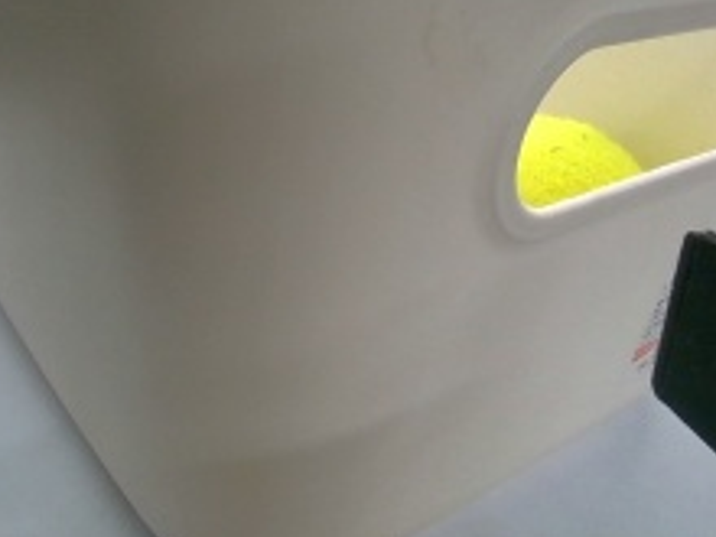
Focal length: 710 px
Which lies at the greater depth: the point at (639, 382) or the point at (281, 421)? the point at (639, 382)
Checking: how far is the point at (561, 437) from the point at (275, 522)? 9.4 cm
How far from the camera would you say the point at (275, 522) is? 13.9 cm
